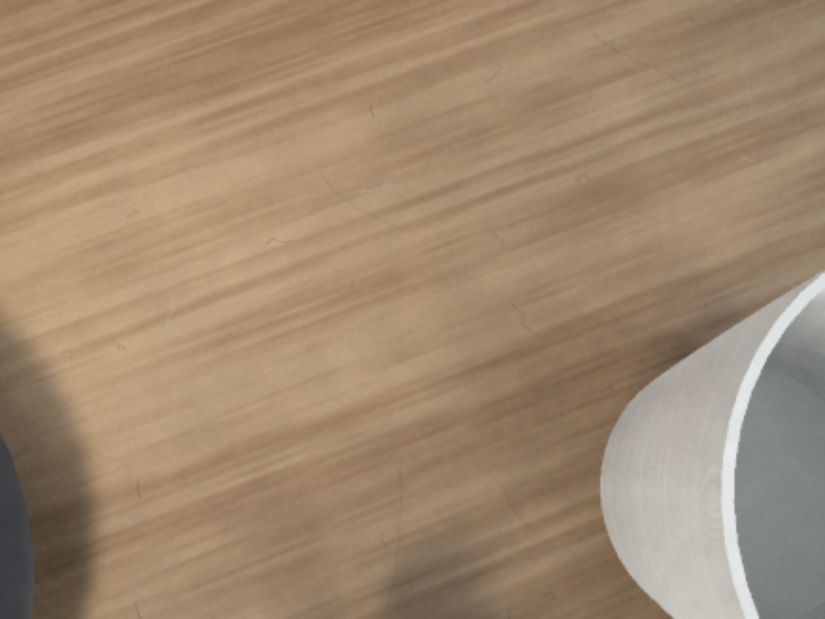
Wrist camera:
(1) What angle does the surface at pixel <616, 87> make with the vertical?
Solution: 90 deg
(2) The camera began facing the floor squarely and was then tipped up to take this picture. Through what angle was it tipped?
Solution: 14 deg
